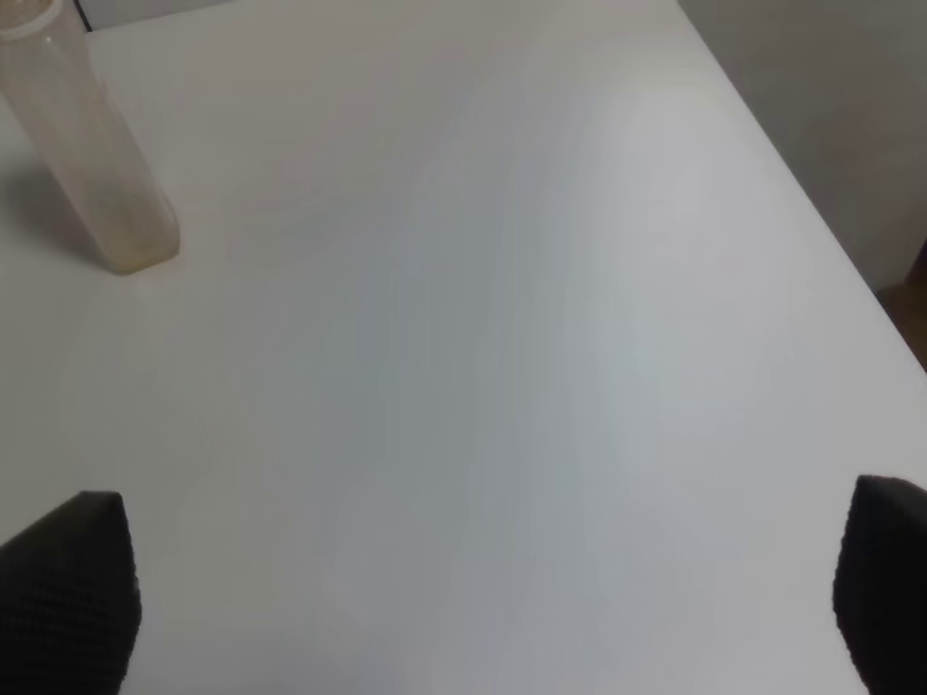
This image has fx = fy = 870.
**Question:** Is the bottle leftwards compared to the claw?
**Answer:** yes

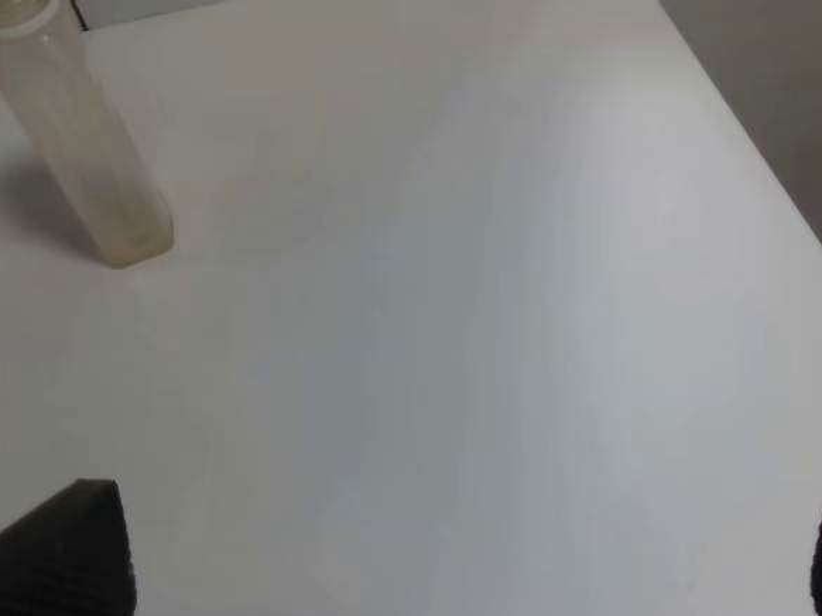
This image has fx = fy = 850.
**Question:** Is the bottle leftwards compared to the claw?
**Answer:** yes

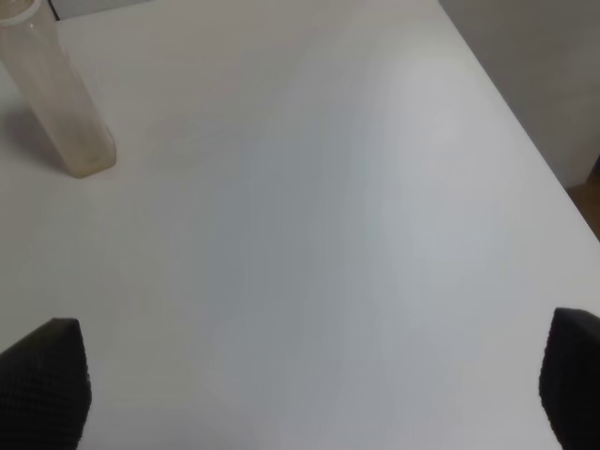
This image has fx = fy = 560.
**Question:** Is the bottle leftwards compared to the claw?
**Answer:** yes

